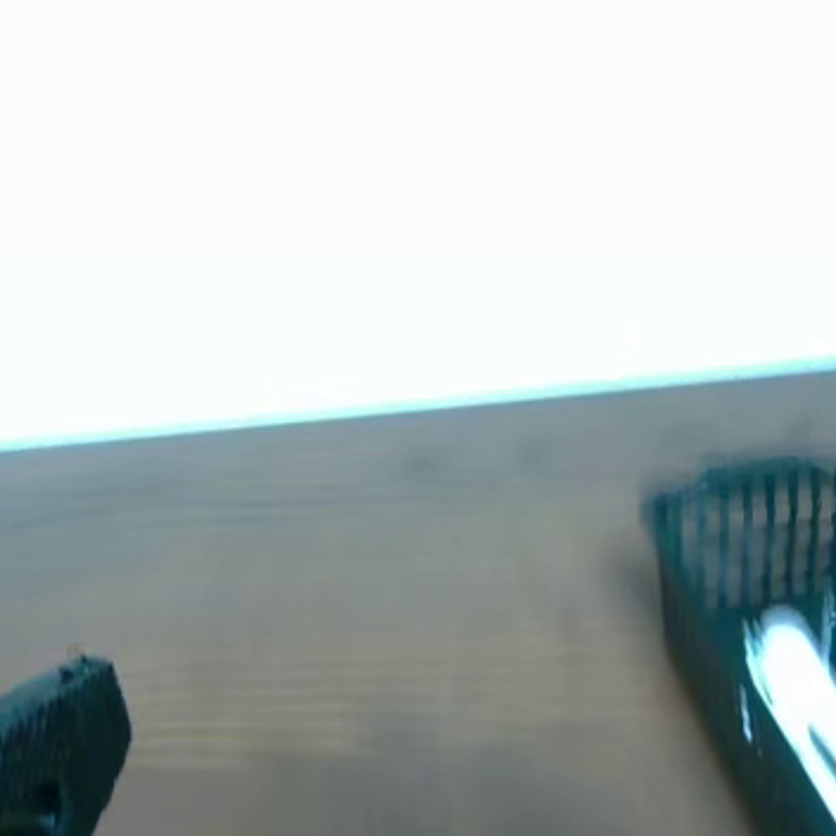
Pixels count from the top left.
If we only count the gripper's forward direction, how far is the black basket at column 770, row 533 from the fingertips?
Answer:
0.255 m
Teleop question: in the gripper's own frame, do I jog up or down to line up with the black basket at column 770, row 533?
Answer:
Down
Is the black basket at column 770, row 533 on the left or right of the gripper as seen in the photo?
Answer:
Right
